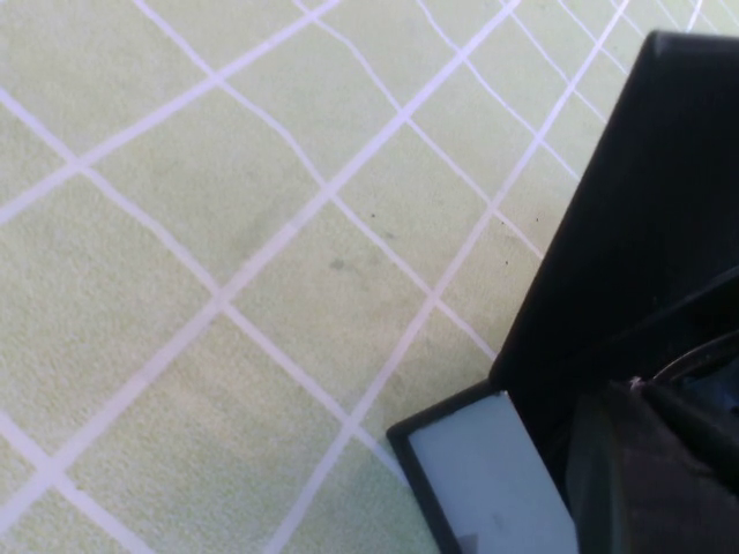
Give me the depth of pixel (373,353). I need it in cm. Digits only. 16.4
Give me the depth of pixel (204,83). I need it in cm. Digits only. 16.9
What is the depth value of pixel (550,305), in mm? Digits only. 134
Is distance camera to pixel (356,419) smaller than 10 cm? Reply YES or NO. NO
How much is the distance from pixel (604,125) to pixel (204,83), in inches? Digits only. 6.8
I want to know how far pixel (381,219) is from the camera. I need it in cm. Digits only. 18.5
